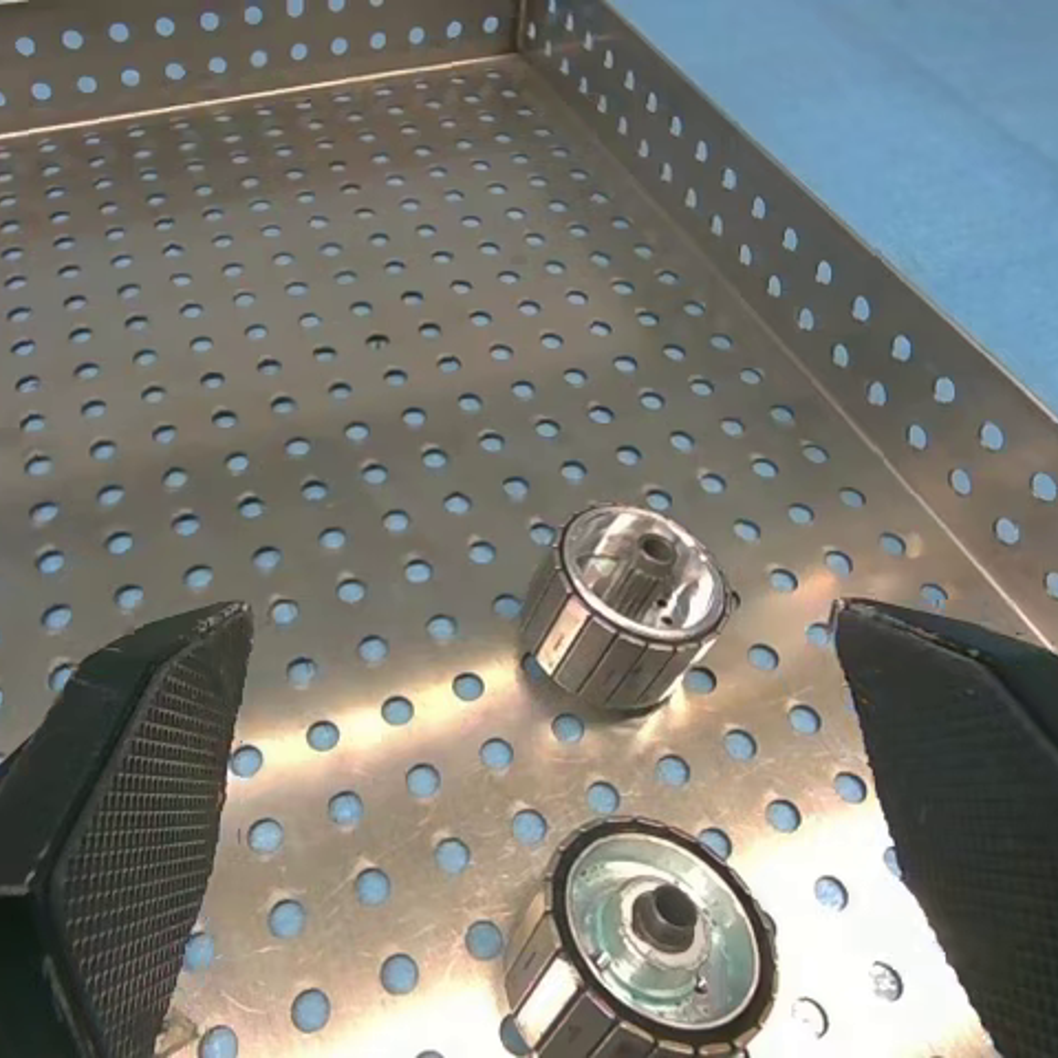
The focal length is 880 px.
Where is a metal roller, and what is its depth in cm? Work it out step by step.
Pixel: (631, 600)
Endpoints: (570, 692), (677, 524)
Apparent span = √((677 − 570)² + (692 − 524)²) = 199 px
Real span ≈ 4.3 cm
Distance from the camera = focal length × real span ÷ apparent span = 880 × 4.3 ÷ 199 = 19.0 cm
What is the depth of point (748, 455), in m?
0.244
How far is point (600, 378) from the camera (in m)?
0.259
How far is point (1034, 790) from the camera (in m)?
0.068
